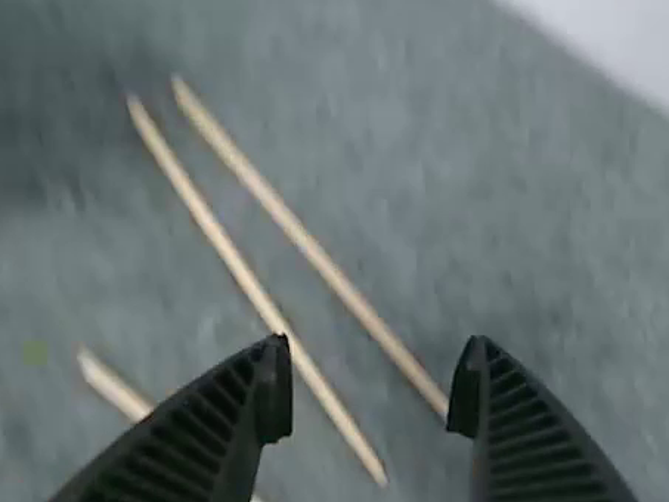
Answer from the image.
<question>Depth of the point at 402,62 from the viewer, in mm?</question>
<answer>Estimated at 336 mm.</answer>
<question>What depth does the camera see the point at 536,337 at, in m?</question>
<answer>Around 0.307 m.</answer>
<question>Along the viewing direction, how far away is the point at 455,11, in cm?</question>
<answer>35.4 cm or so.</answer>
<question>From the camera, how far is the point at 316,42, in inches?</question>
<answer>Maybe 12.9 in.</answer>
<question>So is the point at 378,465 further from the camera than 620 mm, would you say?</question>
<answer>No.</answer>
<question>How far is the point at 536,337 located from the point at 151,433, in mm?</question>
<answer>240 mm</answer>
